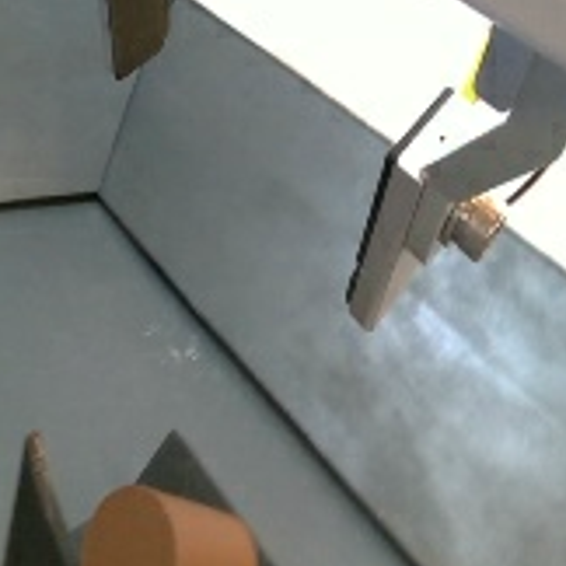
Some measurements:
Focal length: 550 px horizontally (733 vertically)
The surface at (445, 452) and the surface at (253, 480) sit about 0.134 m from each other.
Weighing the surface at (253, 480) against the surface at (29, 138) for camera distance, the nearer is the surface at (253, 480).
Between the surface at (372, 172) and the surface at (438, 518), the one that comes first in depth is the surface at (438, 518).
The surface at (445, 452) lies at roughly 0.396 m from the camera.
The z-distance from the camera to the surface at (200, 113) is 0.541 m.
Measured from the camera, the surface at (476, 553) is 0.372 m away.
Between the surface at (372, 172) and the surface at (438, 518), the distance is 0.219 m.
